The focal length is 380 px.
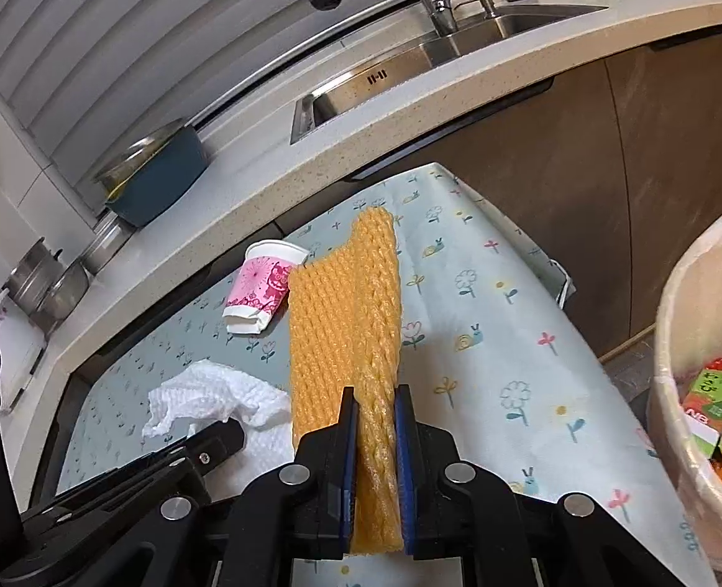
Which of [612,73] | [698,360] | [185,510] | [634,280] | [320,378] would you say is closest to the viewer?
[185,510]

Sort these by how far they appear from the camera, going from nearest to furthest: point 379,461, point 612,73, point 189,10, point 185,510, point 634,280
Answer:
1. point 185,510
2. point 379,461
3. point 612,73
4. point 634,280
5. point 189,10

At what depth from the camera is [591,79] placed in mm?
393

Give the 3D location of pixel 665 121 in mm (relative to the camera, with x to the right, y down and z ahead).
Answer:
(489, -286, 434)

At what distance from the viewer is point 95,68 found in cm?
73.3

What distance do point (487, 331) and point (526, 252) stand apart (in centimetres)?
31.5

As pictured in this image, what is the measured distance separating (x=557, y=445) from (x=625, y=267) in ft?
2.078

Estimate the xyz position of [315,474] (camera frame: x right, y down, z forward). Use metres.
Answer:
(-0.010, 0.039, 0.077)

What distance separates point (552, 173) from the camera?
0.481 meters

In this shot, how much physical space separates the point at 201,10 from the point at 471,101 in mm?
794

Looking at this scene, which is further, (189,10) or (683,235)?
(189,10)

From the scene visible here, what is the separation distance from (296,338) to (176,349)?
33.9 centimetres

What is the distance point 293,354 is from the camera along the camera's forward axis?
0.161 m

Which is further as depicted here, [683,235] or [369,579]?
[683,235]

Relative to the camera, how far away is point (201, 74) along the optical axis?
830 millimetres

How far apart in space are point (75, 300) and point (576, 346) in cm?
95.8

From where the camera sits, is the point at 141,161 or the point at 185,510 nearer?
the point at 185,510

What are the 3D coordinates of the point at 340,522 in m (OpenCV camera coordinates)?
(-0.004, 0.044, 0.065)

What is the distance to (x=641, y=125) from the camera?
438 millimetres

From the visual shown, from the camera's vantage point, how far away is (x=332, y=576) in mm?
161

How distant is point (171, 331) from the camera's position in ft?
1.576

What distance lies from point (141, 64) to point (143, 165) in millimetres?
392

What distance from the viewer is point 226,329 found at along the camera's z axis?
1.288 ft
